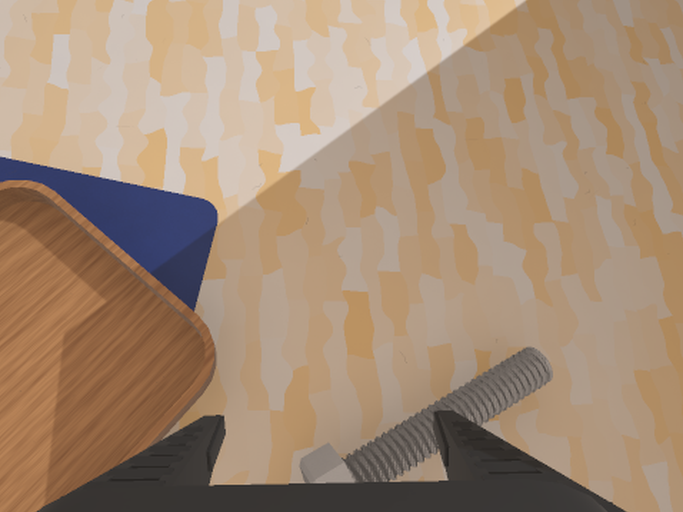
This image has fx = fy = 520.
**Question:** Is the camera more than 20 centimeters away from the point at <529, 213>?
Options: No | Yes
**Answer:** Yes

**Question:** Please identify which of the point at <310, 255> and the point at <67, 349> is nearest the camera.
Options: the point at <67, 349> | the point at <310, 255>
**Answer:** the point at <67, 349>

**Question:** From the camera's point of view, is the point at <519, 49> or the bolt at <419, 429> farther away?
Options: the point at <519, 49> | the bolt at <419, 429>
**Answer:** the point at <519, 49>

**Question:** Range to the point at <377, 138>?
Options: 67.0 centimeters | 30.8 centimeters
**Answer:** 30.8 centimeters

